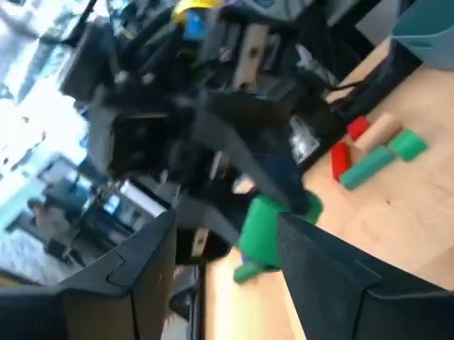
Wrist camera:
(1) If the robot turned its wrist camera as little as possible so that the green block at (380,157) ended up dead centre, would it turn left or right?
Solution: right
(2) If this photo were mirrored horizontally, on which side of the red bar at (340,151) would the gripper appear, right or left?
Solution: right
